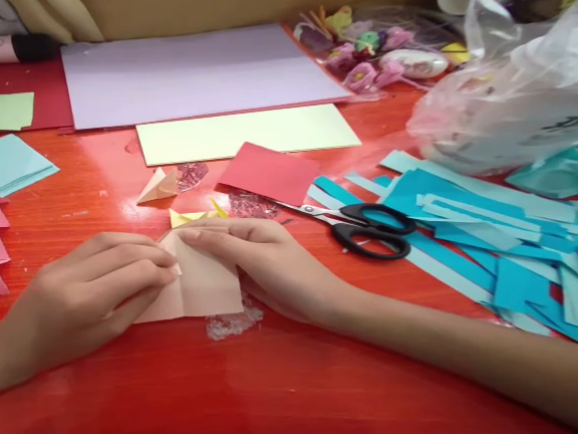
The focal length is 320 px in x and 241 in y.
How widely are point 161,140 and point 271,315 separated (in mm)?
230

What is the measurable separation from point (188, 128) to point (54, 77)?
0.196 metres

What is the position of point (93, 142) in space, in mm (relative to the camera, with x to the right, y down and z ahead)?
(-179, -102, 275)

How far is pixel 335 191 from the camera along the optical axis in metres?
0.326

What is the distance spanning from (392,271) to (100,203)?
0.766ft

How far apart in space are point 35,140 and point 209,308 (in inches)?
10.57

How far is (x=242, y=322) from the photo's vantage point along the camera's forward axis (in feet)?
0.721

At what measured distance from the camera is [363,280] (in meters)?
0.277

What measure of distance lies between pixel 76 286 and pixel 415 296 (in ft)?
0.776

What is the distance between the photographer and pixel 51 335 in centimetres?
12.0

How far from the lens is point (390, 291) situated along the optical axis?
280 mm

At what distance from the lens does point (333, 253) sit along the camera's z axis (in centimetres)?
28.4

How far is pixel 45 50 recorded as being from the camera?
333mm

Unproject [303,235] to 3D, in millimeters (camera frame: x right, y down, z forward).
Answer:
(9, 20, 288)

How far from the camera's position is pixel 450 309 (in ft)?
0.952

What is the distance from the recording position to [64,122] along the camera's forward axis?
0.910ft

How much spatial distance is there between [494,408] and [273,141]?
0.286 meters

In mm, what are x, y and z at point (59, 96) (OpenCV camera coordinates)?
(-239, -185, 297)
